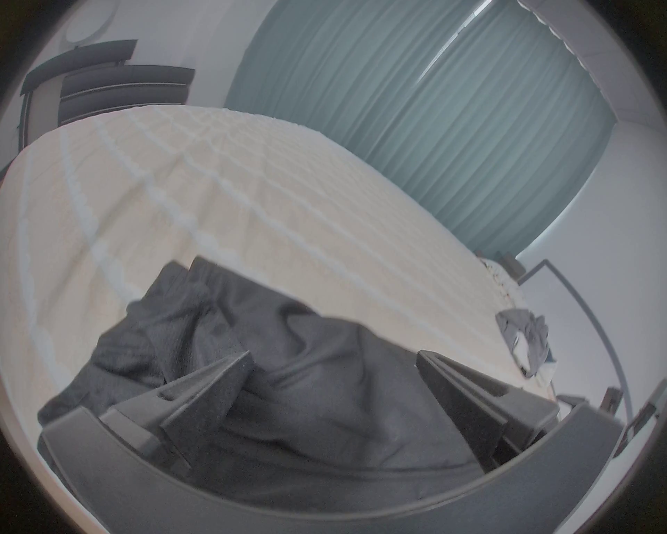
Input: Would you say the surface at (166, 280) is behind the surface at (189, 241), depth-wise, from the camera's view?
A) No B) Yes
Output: A) No
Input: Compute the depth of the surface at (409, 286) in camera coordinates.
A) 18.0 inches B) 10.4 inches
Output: B) 10.4 inches
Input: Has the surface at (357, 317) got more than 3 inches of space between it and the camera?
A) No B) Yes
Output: B) Yes
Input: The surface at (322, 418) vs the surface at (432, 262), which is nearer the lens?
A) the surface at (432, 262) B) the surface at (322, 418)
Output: B) the surface at (322, 418)
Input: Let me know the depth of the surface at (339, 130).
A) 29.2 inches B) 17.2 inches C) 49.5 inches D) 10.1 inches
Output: C) 49.5 inches
